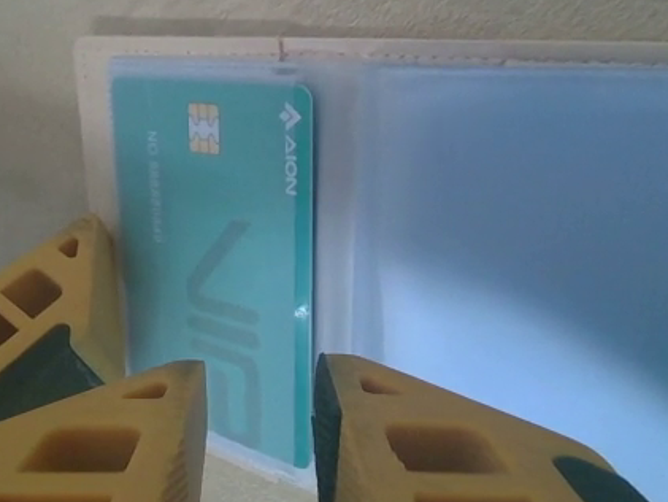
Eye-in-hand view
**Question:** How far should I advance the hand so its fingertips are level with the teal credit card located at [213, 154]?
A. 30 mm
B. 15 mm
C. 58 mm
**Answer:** C. 58 mm

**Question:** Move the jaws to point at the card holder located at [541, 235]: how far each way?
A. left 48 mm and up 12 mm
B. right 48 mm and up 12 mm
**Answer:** B. right 48 mm and up 12 mm

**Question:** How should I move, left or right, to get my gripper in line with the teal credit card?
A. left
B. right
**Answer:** A. left

